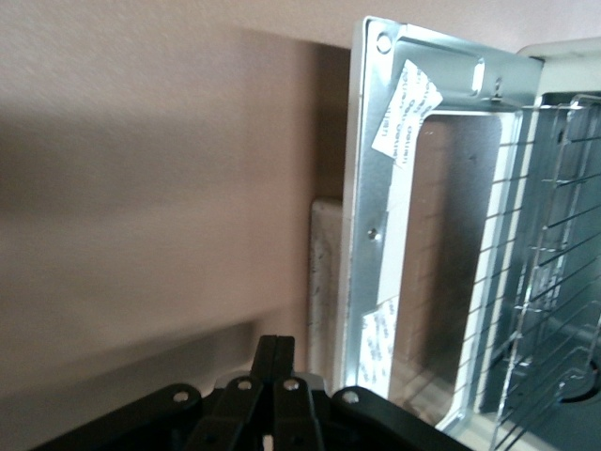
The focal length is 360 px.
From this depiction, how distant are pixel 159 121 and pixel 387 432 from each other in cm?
11.9

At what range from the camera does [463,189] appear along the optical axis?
27.0cm

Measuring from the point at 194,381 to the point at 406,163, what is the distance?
0.14 meters

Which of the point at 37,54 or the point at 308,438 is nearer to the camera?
the point at 308,438

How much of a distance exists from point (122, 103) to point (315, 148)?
0.287 feet

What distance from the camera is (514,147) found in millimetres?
235

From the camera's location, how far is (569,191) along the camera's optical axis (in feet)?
0.94

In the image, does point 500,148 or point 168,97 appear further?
point 500,148

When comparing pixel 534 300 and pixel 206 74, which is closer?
pixel 206 74

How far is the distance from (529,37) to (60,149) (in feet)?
1.15

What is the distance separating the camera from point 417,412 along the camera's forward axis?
0.30 meters

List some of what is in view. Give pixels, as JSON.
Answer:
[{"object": "thin wire rack", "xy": [554, 283]}]

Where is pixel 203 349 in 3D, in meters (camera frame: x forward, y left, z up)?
(0.161, 0.045, -0.055)

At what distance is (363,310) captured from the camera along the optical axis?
171 mm

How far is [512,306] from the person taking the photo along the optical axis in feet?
0.98

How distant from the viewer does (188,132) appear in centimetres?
13.4

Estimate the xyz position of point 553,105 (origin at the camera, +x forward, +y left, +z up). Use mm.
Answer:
(233, -162, 78)

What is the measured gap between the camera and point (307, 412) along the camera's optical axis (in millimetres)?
92
